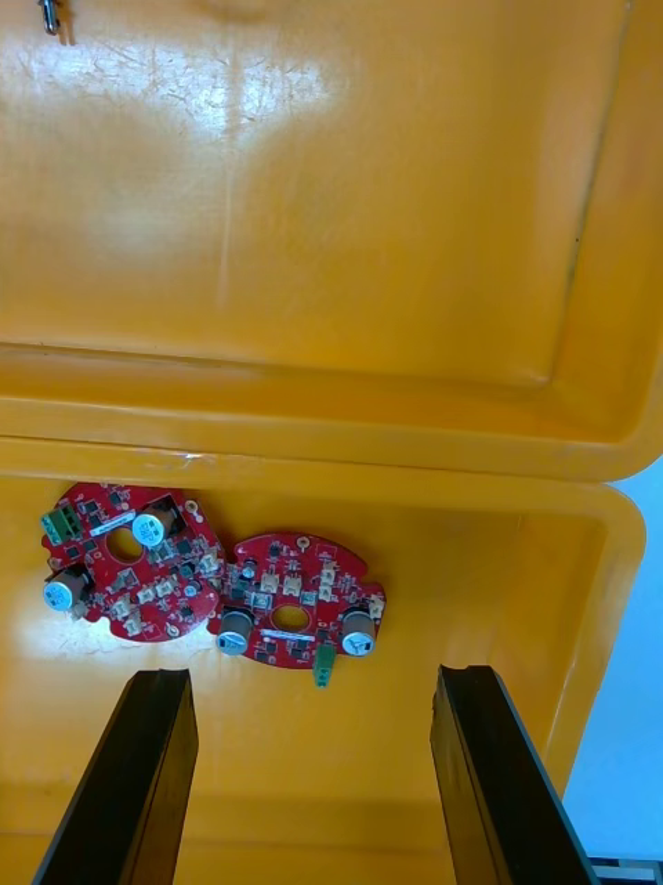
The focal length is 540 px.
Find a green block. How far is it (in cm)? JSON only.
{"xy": [323, 661], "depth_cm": 28.4}
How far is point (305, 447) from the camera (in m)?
0.19
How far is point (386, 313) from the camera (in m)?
0.24
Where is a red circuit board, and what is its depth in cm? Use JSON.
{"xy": [173, 588], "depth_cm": 26.8}
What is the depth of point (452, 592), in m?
0.29
